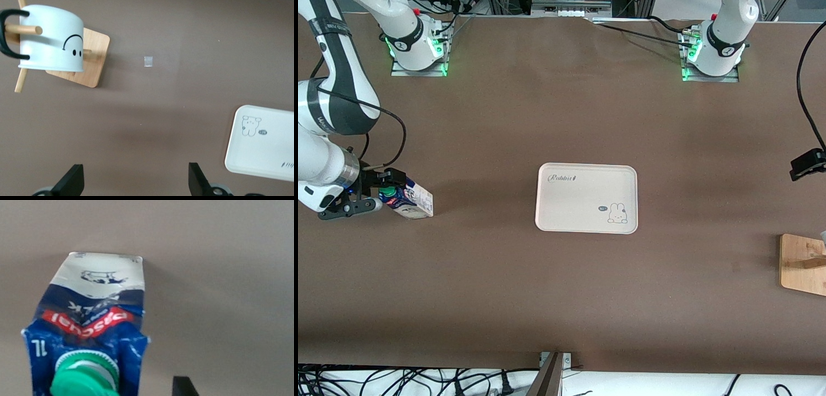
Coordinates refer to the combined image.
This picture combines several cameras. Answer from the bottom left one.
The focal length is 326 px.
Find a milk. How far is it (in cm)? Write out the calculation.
Location: (86, 340)
Edges: (29, 358), (142, 361)
Apparent span = sqrt((142 - 29)^2 + (361 - 358)^2) = 113 px
True span: about 5.4 cm
Distance = focal length * true span / apparent span = 326 * 5.4 / 113 = 15.6 cm
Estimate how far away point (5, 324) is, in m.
0.36
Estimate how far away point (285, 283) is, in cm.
32.3
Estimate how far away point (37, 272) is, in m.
0.34
